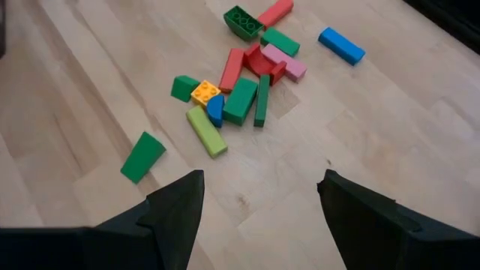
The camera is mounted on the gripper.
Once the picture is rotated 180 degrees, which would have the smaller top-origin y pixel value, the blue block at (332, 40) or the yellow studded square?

The yellow studded square.

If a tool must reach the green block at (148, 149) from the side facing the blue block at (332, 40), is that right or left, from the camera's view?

Right.

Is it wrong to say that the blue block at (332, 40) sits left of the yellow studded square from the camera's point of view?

Yes.

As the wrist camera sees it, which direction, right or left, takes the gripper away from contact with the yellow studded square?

Right.

